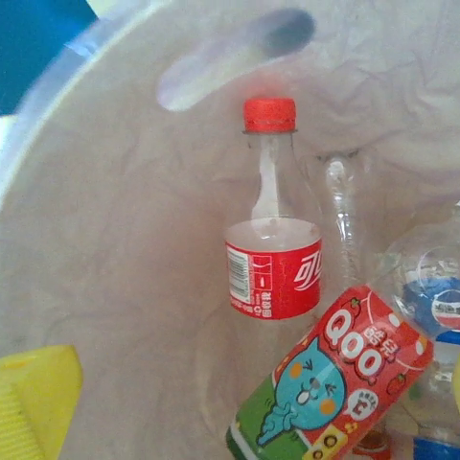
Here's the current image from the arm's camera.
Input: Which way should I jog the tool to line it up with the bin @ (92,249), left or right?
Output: Left.
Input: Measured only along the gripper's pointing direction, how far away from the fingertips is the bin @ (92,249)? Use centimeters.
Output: ~9.0 cm.
